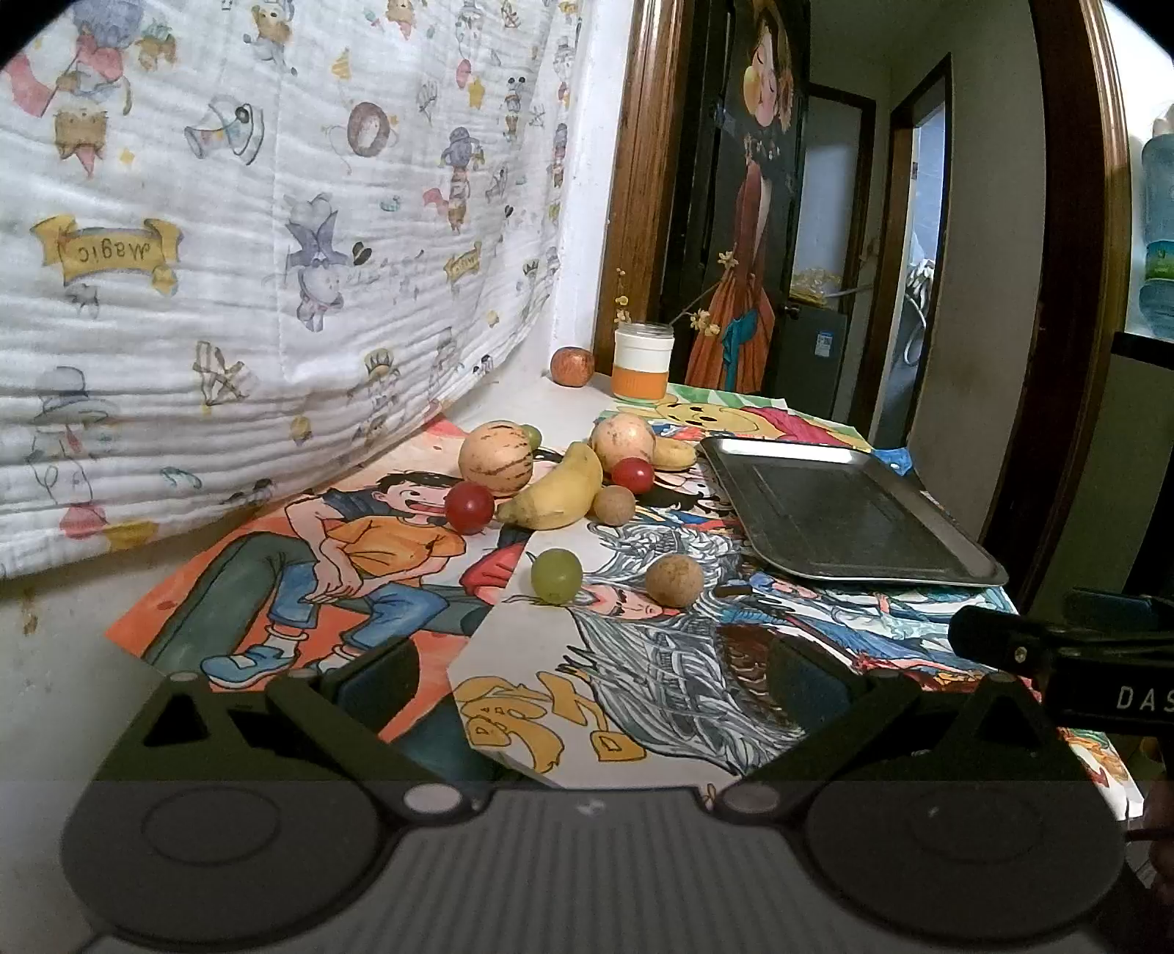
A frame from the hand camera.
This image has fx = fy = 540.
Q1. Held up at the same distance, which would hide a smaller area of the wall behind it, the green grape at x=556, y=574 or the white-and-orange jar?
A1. The green grape

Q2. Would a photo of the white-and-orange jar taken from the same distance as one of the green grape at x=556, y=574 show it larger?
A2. Yes

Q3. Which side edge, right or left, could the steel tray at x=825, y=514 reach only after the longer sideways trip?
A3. Left

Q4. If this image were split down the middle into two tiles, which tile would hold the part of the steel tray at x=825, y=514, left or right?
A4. Right

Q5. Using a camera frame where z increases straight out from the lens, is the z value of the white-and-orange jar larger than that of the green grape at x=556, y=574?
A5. Yes

